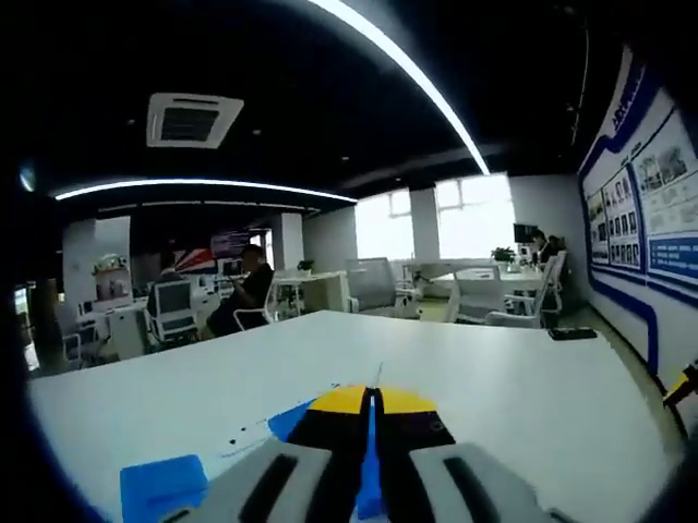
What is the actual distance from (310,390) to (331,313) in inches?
26.42

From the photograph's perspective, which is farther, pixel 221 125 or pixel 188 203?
pixel 188 203

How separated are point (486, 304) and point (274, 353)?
165.3 centimetres

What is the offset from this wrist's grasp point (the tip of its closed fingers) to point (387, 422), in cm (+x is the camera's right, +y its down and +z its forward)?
(1.1, 0.0, -5.2)

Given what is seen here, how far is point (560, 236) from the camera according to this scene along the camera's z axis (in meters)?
3.00

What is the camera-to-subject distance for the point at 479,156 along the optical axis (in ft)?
9.70

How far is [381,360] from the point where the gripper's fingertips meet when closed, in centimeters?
43.0

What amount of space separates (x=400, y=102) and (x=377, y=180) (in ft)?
7.76

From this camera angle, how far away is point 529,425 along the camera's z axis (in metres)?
0.22

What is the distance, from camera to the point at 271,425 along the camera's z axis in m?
0.23

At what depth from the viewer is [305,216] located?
620.5cm

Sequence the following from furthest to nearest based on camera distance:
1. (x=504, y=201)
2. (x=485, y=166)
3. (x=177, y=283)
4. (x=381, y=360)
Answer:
(x=504, y=201) → (x=485, y=166) → (x=177, y=283) → (x=381, y=360)

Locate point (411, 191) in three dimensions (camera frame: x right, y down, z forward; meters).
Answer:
(1.015, -2.032, 4.707)

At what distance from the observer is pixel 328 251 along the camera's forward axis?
588.2 cm

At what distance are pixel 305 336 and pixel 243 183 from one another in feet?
11.82

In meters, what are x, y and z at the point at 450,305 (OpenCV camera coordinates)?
(0.775, 0.202, 1.983)

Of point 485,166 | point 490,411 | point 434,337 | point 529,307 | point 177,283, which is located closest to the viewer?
point 490,411

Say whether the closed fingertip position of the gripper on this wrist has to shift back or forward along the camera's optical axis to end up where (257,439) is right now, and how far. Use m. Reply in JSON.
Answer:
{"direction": "forward", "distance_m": 0.127}

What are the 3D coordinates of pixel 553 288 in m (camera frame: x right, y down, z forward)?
(1.689, 0.043, 1.557)

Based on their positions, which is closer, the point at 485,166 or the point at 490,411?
the point at 490,411

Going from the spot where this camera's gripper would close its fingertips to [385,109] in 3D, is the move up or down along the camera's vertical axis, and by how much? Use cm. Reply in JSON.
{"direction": "up", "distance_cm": 203.1}

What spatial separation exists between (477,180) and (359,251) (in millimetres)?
3194

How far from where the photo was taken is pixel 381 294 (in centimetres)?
210.7

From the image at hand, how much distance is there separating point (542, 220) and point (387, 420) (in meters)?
4.69

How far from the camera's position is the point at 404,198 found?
4852 millimetres

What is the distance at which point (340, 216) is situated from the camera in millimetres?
5632

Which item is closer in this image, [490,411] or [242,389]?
[490,411]
